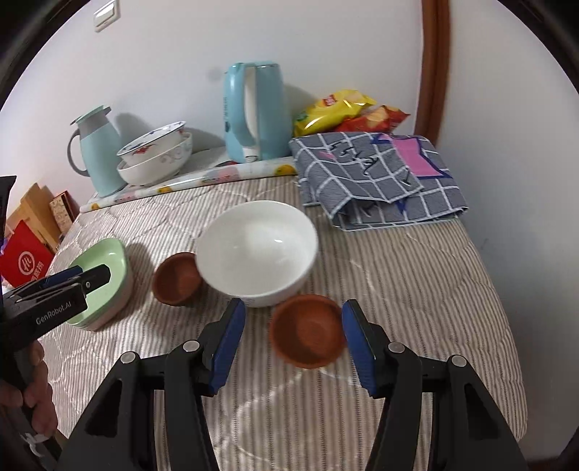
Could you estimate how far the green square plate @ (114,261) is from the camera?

Approximately 26.6 centimetres

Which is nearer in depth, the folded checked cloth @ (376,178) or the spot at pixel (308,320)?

The spot at pixel (308,320)

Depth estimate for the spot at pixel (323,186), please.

Approximately 27.9 centimetres

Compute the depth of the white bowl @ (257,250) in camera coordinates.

Approximately 26.1 centimetres

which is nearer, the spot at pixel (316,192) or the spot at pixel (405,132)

The spot at pixel (316,192)

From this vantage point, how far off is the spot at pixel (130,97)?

Approximately 36.8 centimetres

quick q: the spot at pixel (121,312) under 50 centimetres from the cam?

Yes

